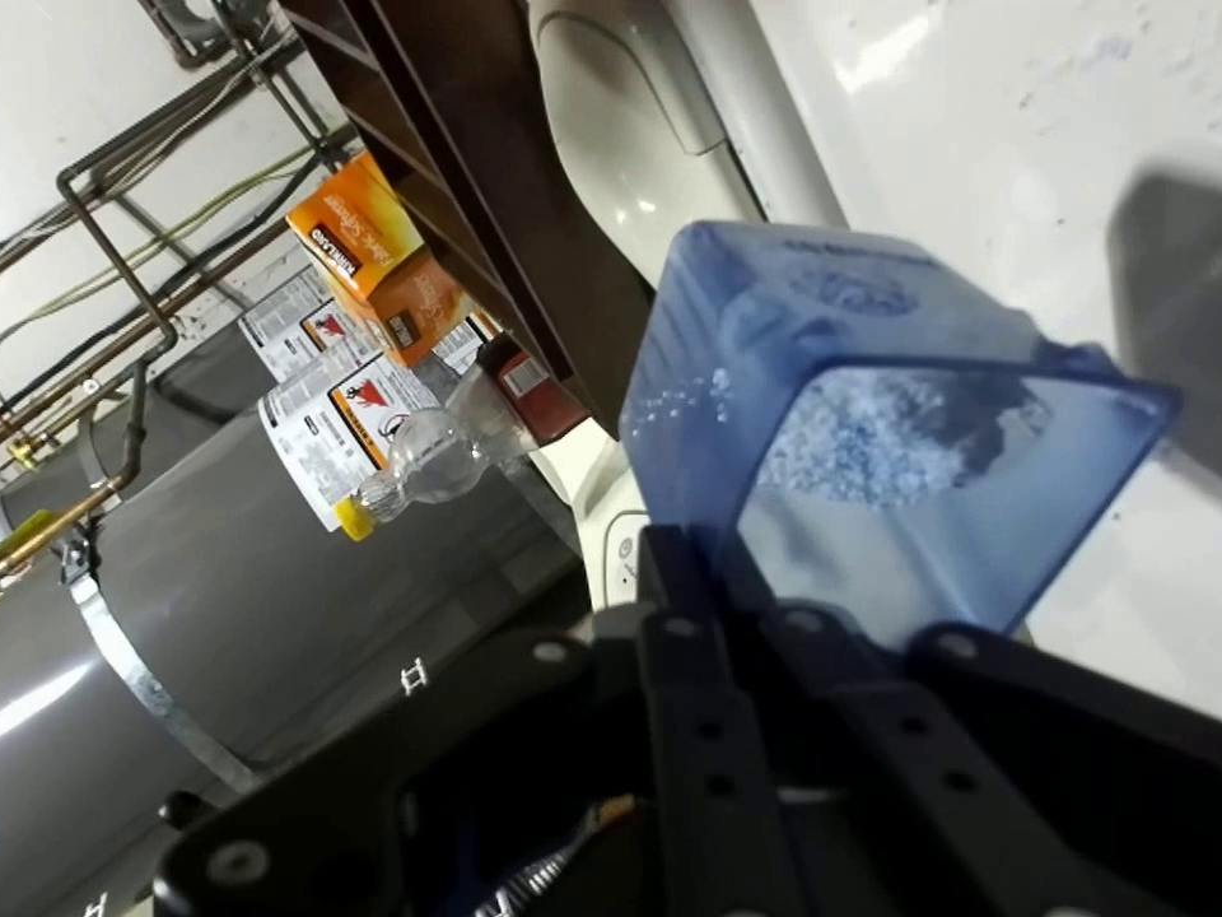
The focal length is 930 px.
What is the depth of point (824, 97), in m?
0.251
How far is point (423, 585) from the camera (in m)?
1.233
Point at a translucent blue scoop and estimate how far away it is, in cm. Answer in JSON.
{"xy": [826, 301], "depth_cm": 14.4}
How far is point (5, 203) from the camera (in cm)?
198.0
